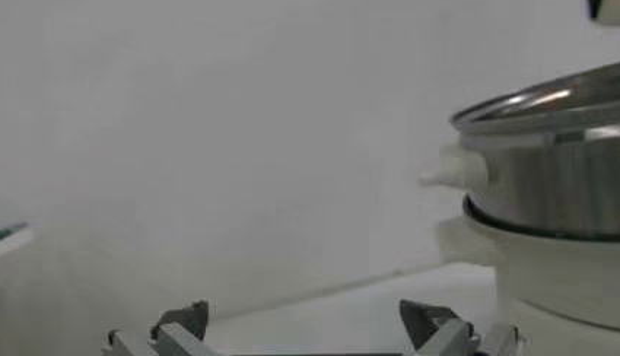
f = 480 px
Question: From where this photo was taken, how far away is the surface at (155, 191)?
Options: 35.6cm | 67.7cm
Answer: 67.7cm

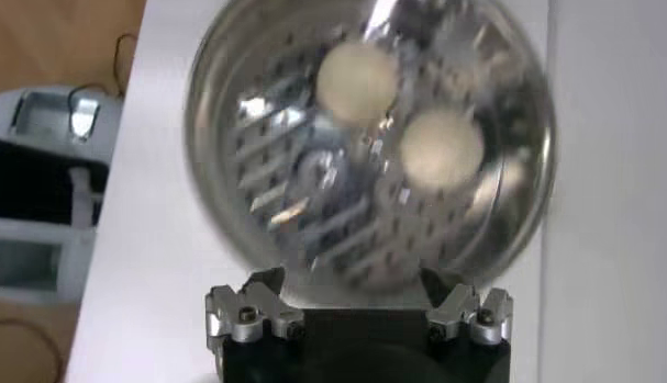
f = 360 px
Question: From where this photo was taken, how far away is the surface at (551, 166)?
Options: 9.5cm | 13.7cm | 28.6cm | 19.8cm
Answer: 28.6cm

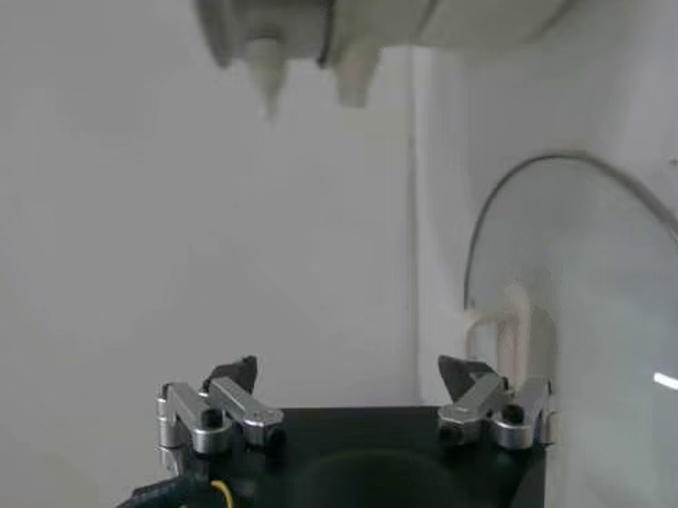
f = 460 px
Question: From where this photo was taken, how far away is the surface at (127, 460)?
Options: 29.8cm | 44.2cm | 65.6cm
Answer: 65.6cm

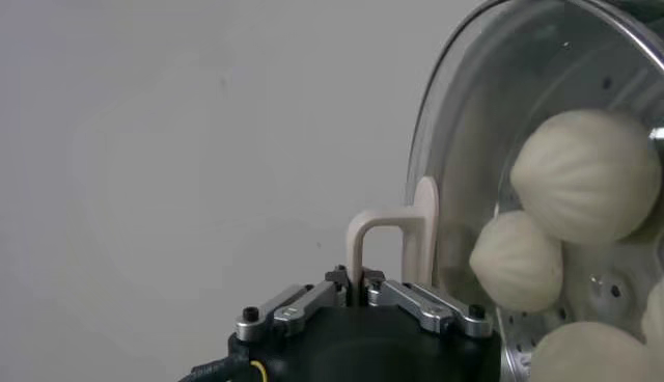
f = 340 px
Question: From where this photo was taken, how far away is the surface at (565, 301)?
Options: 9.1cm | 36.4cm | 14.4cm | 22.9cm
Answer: 22.9cm

